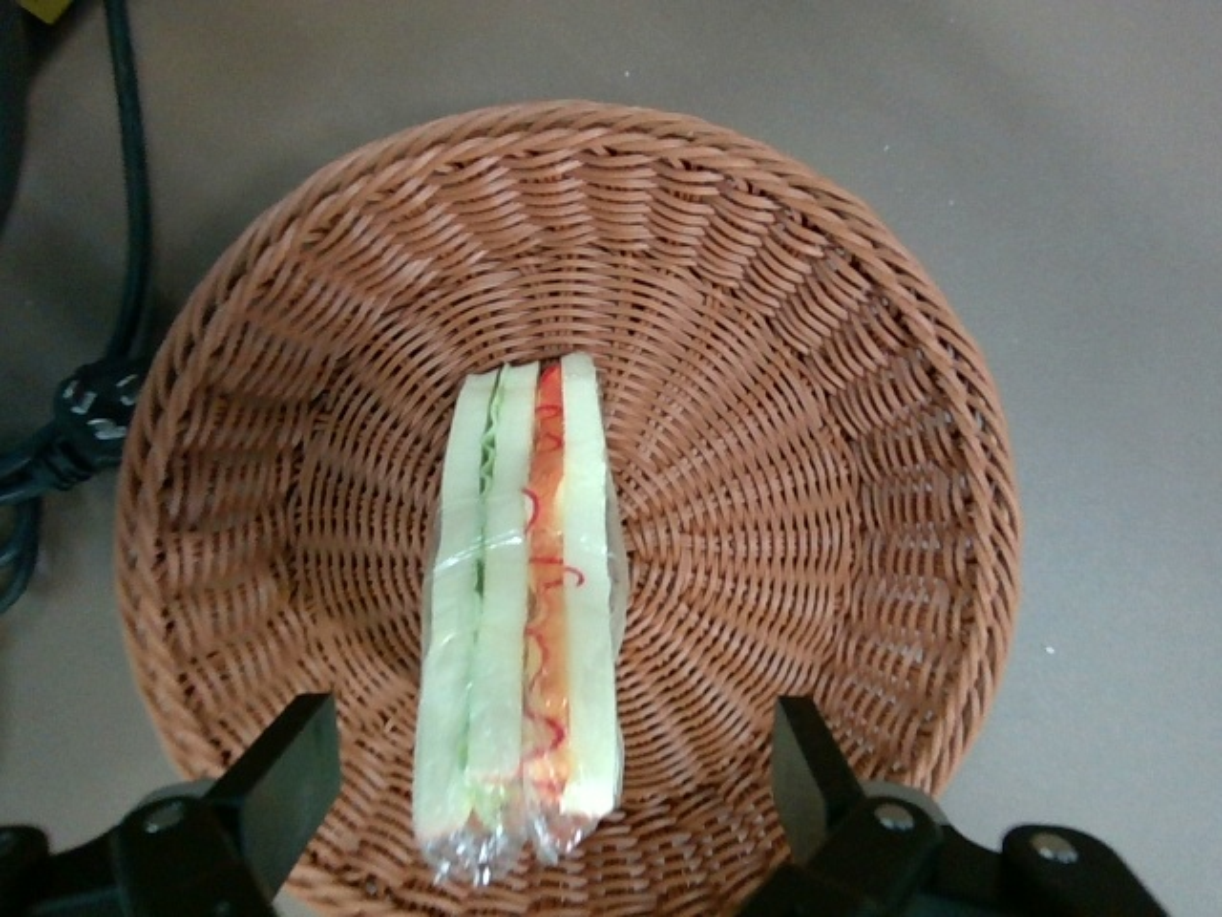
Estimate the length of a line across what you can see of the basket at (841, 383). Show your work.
Real size ≈ 28.8 cm
Opposite edges: (119, 509), (1018, 509)
Size in the image = 1018 - 119 = 899 px
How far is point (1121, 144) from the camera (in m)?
0.28
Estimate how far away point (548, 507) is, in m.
0.21
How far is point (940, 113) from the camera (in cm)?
28.2
